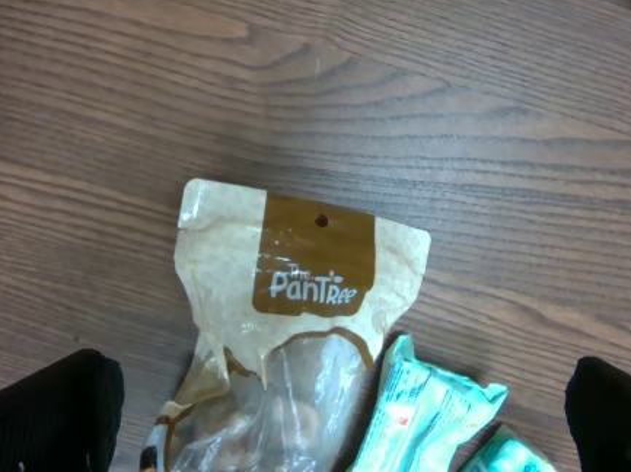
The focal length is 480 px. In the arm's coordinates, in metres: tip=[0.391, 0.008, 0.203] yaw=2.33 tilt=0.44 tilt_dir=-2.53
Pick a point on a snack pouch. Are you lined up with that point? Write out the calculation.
Snack pouch: pixel (300, 270)
Where the gripper would land: (316, 268)
Gap right in the picture: about -0.008 m
Gap up in the picture: about -0.001 m
Picture right, in the arm's axes = (cos(yaw), sin(yaw)) = (cos(2.33), sin(2.33)) = (-0.688, 0.725)
Picture up, in the arm's axes = (-sin(yaw), cos(yaw)) = (-0.725, -0.688)
Move = gap right * picture right + gap up * picture up = -0.008 * (-0.688, 0.725) + (-0.001) * (-0.725, -0.688) = (0.006, -0.005) m
Target = tip + move = (0.391, 0.008) + (0.006, -0.005) = (0.397, 0.003) m
Length of the move = sqrt(0.006^2 + (-0.005)^2) = 0.008 m
Lined up (within 0.02 m)? 0.008 < 0.02, so yes
